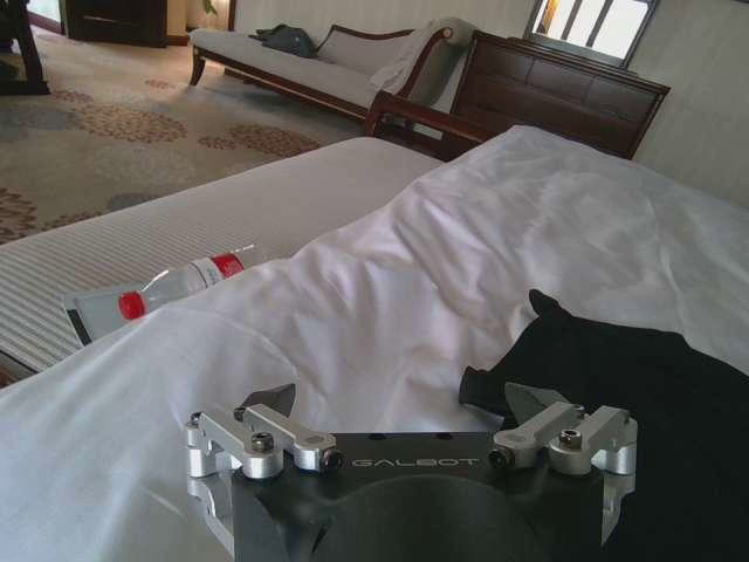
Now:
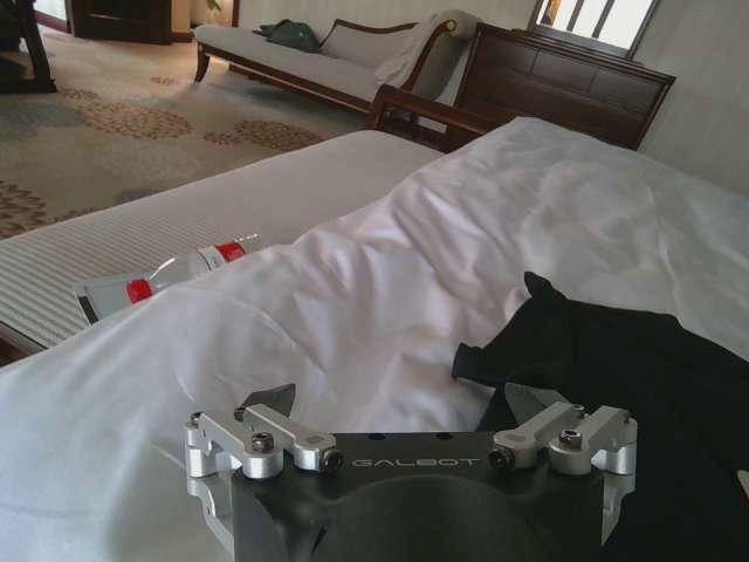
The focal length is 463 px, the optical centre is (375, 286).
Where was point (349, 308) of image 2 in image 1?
[351, 328]
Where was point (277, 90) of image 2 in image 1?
[273, 95]
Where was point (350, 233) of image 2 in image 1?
[350, 247]
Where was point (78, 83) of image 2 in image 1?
[71, 85]
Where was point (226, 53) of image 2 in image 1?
[222, 57]
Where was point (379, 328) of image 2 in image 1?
[382, 349]
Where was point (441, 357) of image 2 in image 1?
[447, 381]
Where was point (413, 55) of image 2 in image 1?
[410, 62]
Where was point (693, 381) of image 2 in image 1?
[704, 404]
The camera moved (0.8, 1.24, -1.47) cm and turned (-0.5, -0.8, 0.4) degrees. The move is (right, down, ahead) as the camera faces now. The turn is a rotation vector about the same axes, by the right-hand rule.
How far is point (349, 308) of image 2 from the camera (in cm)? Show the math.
In image 1: (351, 328)
Lens distortion: small
With the camera's turn undone = (351, 328) rotated by (0.5, 0.8, -0.4) degrees = (358, 324)
Shift in y = 324 − 308 = 16 px
Pixels from centre = 324 − 286 = 38 px
Depth = (focal length × move down − pixels from centre × move ahead) ÷ shift = (463 × 1.24 − 38 × (-1.47)) ÷ 16 = (574.12 − (-55.86)) ÷ 16 = 629.98 ÷ 16 = 39.4 cm
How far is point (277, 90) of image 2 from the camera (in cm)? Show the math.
In image 1: (273, 95)
Lens distortion: small
With the camera's turn undone = (273, 95) rotated by (0.5, 0.8, -0.4) degrees = (278, 92)
Shift in y = 92 − 90 = 2 px, too small to triangulate
Depth ≈ 365.9 cm
